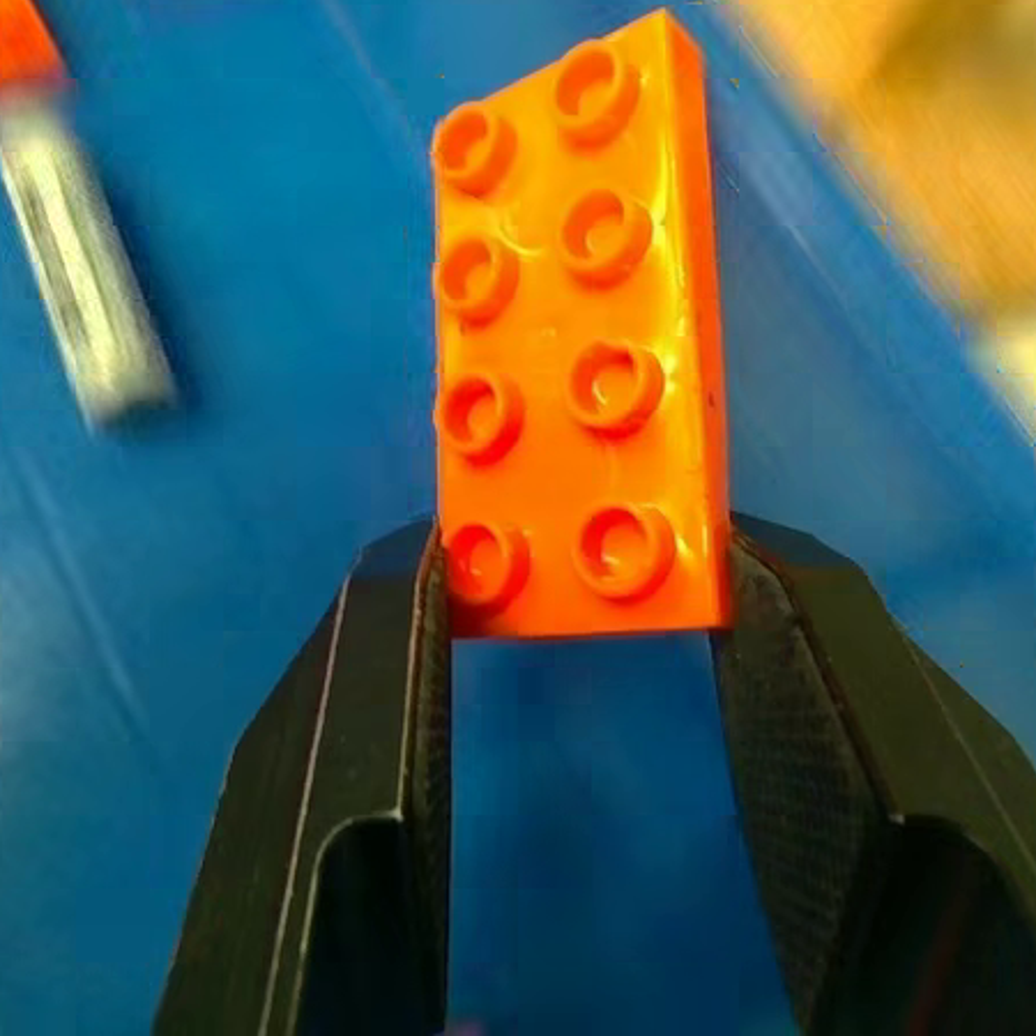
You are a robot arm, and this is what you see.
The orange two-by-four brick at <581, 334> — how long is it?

6.0 centimeters

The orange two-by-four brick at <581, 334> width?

3.0 centimeters

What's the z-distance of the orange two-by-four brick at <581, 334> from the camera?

9.3 centimeters

